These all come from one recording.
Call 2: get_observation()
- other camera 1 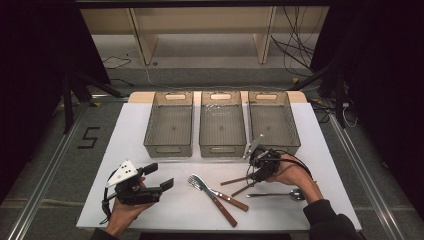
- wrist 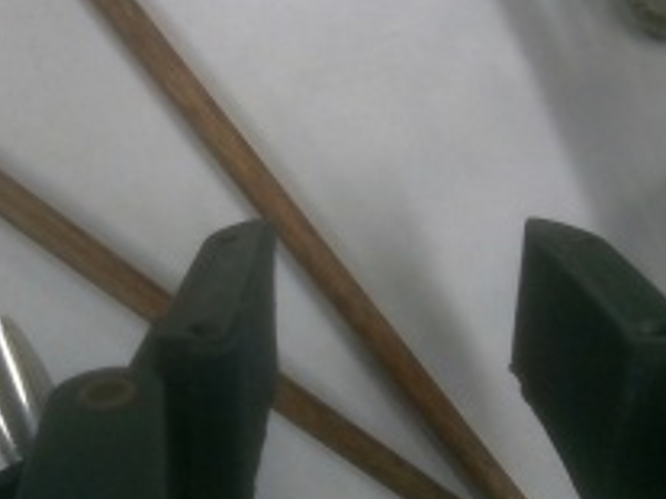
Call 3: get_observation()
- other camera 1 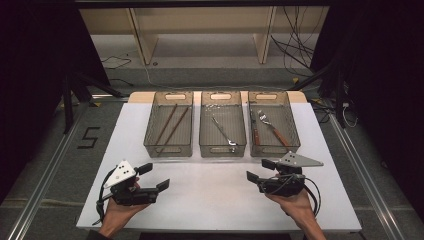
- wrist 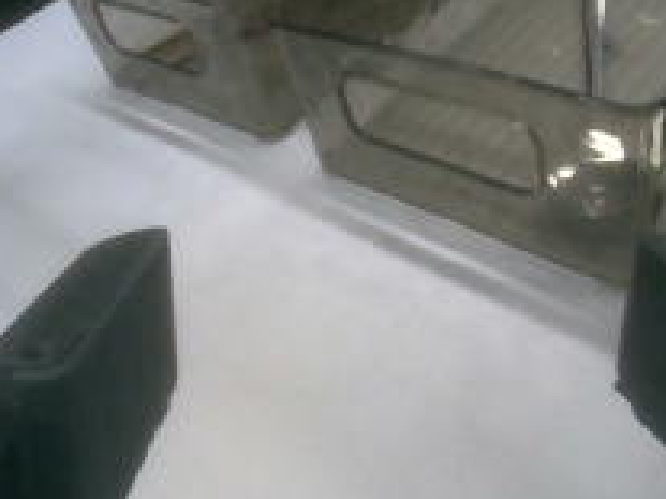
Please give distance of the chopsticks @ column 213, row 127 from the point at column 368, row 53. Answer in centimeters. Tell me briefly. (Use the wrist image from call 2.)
Estimated: 3.3 centimeters.

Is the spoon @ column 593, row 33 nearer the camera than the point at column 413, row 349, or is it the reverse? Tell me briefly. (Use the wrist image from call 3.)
The closer one is the point at column 413, row 349.

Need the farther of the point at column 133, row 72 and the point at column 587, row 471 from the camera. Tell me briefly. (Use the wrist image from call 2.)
The point at column 133, row 72, I'd say.

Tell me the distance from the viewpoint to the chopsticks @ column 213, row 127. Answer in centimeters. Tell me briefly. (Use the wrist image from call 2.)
Looks like 13.0 centimeters.

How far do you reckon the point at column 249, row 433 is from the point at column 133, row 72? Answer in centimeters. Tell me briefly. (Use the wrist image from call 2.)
The distance is about 8.2 centimeters.

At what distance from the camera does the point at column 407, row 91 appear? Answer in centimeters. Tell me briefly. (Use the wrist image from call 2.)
The point at column 407, row 91 sits about 13.6 centimeters away.

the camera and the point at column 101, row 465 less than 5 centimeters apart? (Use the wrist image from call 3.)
No.

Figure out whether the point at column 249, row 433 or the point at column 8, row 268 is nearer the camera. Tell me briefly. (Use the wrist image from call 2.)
Should be the point at column 249, row 433.

